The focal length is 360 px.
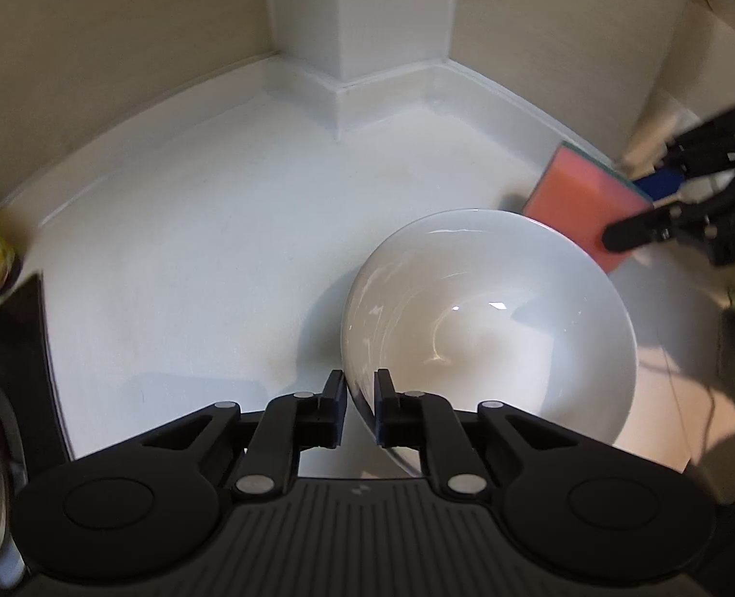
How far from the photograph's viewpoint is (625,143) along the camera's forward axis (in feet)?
0.771

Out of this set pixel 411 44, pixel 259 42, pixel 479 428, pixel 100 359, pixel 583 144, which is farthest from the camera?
pixel 259 42

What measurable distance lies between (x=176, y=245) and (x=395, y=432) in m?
0.256

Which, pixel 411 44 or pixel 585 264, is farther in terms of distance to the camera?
pixel 411 44

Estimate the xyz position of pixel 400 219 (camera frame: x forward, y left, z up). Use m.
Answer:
(0.287, -0.027, 0.063)

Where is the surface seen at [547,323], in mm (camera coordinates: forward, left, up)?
(196, -105, -15)

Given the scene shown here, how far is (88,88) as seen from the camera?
24.8cm

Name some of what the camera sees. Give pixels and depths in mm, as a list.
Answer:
- white bowl [489, 318]: 210 mm
- white counter [194, 250]: 271 mm
- sponge [590, 207]: 168 mm

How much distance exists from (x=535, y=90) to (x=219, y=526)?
0.384 meters

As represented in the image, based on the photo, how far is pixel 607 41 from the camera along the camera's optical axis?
0.618ft

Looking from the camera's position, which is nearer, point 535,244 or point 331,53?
point 535,244

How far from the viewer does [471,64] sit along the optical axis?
1.073 ft

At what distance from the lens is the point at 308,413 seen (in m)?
0.102

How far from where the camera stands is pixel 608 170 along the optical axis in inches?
6.28

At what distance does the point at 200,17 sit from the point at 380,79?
215mm

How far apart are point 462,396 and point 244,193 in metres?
0.245

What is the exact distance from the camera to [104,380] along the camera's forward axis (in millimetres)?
211

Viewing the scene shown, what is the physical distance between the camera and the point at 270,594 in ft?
0.118
